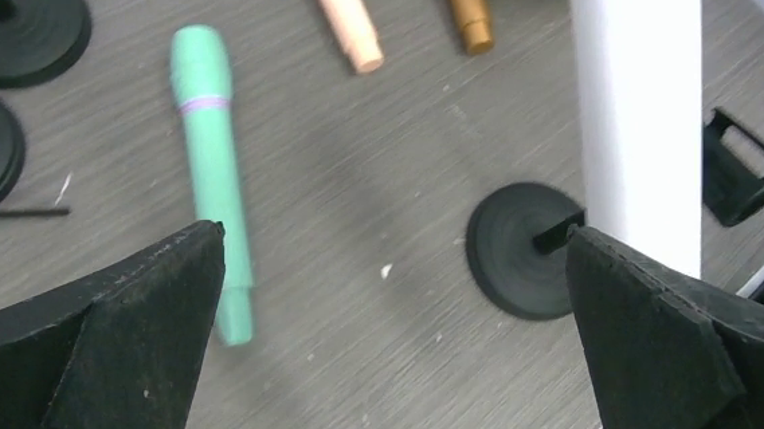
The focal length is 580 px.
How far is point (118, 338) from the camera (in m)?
0.095
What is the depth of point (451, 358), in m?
0.427
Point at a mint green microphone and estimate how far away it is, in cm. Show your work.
Position in the image: (200, 60)
Edges: (195, 25), (229, 345)
Span in pixels = √((229 − 195)² + (345 − 25)²) = 322 px
True span ≈ 23.4 cm
Depth = focal length × true span / span in pixels = 580 × 23.4 / 322 = 42.1 cm
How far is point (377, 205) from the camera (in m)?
0.457
